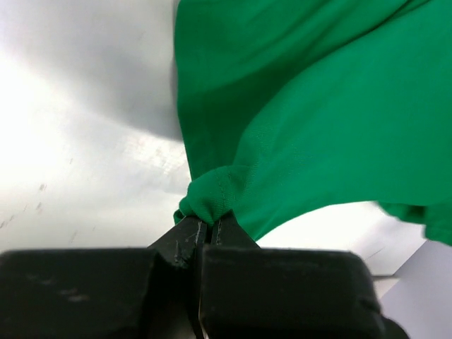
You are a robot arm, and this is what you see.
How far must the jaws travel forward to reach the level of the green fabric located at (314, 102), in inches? 4.0 inches
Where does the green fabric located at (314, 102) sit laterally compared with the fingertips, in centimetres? 7.6 centimetres to the right
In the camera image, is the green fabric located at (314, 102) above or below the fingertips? above
